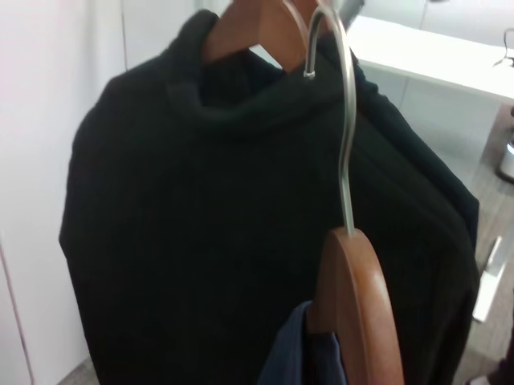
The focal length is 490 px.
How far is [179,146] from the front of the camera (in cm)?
47.3

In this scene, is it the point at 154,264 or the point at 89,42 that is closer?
the point at 154,264

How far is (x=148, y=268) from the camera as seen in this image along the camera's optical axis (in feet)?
1.813

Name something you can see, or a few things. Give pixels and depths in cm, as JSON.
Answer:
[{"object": "long black coat", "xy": [209, 224], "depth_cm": 48.0}]

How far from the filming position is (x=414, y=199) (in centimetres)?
39.5

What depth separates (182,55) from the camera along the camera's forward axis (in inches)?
18.33

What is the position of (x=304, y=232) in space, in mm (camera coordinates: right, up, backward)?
(42, -29, -427)

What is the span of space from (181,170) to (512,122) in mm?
2581

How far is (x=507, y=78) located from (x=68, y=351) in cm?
160.4

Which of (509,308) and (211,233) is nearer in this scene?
(211,233)

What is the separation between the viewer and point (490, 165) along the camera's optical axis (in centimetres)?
236.5

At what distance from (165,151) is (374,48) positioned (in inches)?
58.69

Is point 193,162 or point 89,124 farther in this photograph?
point 89,124

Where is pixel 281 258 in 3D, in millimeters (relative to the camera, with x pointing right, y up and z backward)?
(23, -54, -444)

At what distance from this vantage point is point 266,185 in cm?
43.5

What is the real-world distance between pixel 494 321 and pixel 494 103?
797mm

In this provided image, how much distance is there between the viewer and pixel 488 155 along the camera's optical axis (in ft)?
7.956

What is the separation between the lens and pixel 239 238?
1.524ft
